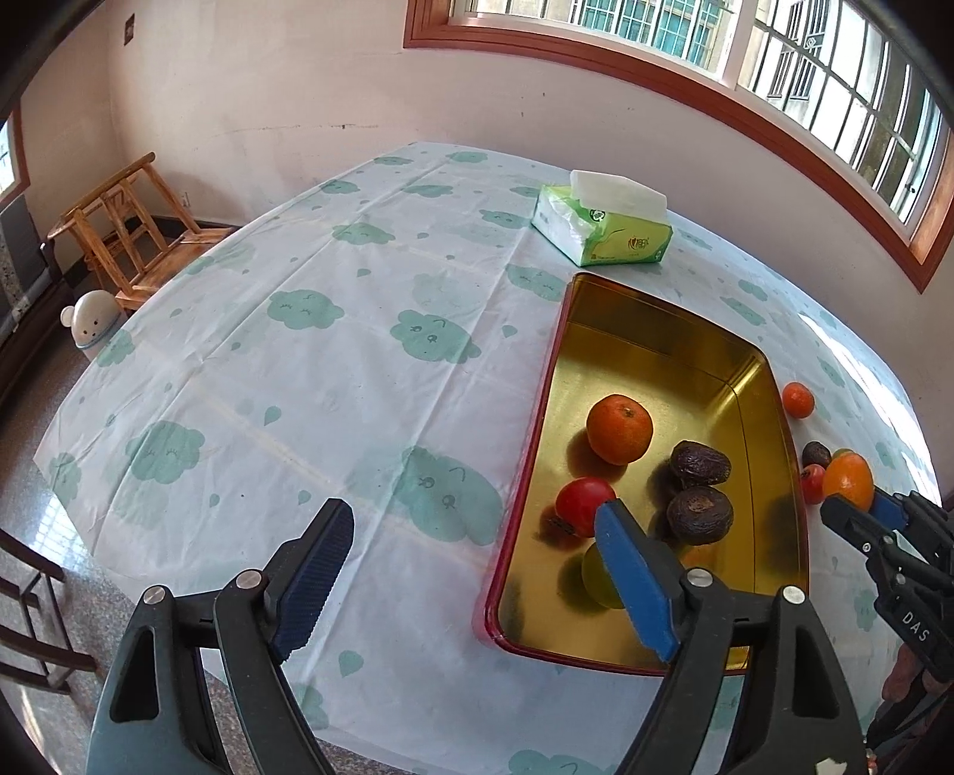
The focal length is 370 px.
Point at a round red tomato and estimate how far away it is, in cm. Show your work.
Location: (578, 501)
Edges: (566, 530), (597, 477)
Apparent size = sqrt((597 - 566)^2 + (530 - 477)^2) = 61 px
Physical size ≈ 3.0 cm
Distance = focal length * physical size / apparent size = 370 * 3.0 / 61 = 18.2 cm
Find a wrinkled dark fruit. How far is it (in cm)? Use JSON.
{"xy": [700, 512], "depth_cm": 16.7}
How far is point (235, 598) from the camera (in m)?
0.060
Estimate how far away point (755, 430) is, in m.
0.221
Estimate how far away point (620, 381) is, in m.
0.249
